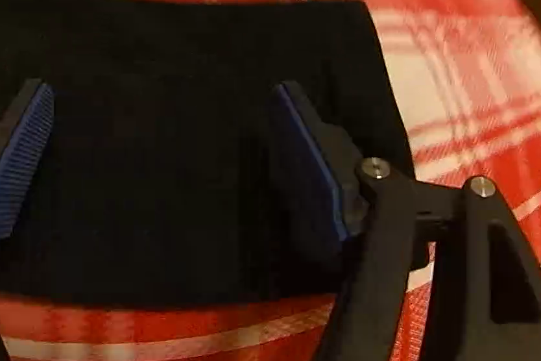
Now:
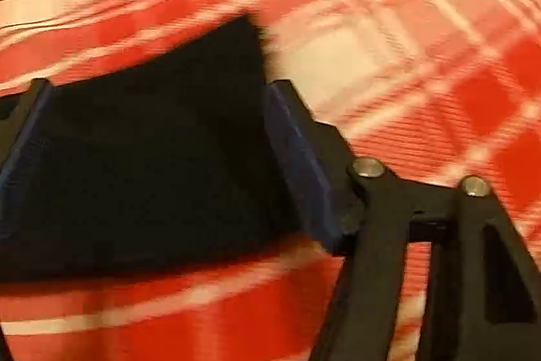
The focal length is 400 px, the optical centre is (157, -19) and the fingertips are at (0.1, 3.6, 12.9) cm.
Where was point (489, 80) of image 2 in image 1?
[510, 163]
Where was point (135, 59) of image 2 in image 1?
out of view
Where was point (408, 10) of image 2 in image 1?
[465, 62]
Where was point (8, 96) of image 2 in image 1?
out of view
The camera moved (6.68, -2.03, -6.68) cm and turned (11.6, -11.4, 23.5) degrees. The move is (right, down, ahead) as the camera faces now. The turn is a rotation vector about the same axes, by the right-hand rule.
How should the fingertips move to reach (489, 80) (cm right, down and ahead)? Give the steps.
Match in image 1: (510, 163)
Lens distortion: too large to triangulate
Depth ≈ 13.9 cm
Right of the camera ≈ 16.1 cm
Down from the camera ≈ 4.8 cm
From the fingertips = (right, down, depth) − fingertips = (16.1, 4.8, 13.9) − (0.1, 3.6, 12.9) = (16.0, 1.2, 1.0) cm
Between the fingers? no
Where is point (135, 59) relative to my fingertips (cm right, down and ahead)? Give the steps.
Match in image 1: out of view, so can't triangulate
Depth ≈ 24.6 cm
Right of the camera = (x − centre x) × depth / focal length = (135 − 157) × 24.6 / 400 = -1.4 cm
Down from the camera = (y − centre y) × depth / focal length = (59 − (-19)) × 24.6 / 400 = 4.8 cm
From the fingertips = (right, down, depth) − fingertips = (-1.4, 4.8, 24.6) − (0.1, 3.6, 12.9) = (-1.5, 1.2, 11.7) cm
Between the fingers? no
